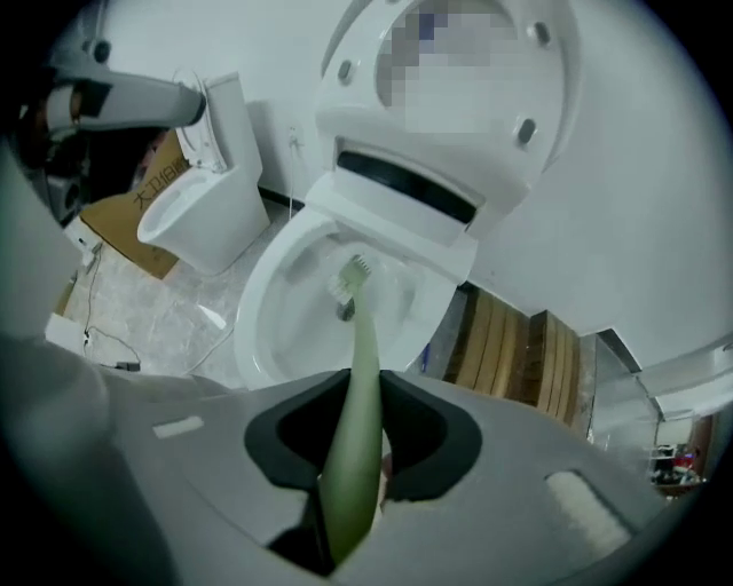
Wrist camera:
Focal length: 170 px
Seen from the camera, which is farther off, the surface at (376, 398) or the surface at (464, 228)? the surface at (464, 228)
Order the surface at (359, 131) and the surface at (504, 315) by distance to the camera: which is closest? the surface at (359, 131)
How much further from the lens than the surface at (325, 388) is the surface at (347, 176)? 251 millimetres
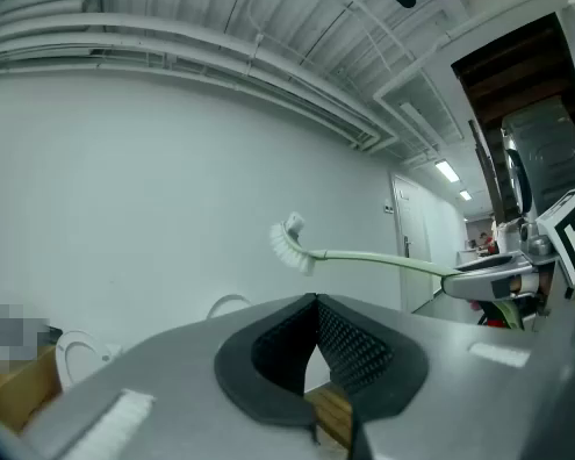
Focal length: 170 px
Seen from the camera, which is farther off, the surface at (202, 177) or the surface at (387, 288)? the surface at (387, 288)
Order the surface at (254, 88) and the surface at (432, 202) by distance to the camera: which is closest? the surface at (254, 88)
